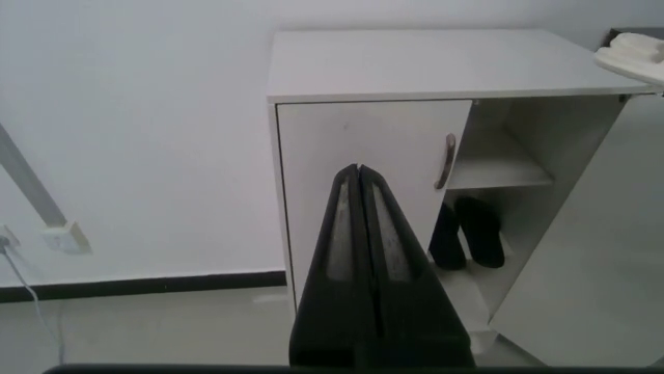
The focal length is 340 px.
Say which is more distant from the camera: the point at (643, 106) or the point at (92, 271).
The more distant is the point at (92, 271).

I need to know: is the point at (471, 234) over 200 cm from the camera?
No.

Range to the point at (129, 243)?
The camera is 96.8 cm from the point at (129, 243).

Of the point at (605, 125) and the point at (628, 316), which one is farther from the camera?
The more distant is the point at (628, 316).

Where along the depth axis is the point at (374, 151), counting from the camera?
The point at (374, 151) sits about 47.9 cm away.

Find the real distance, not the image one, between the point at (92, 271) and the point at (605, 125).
Around 130.8 cm, point to point.

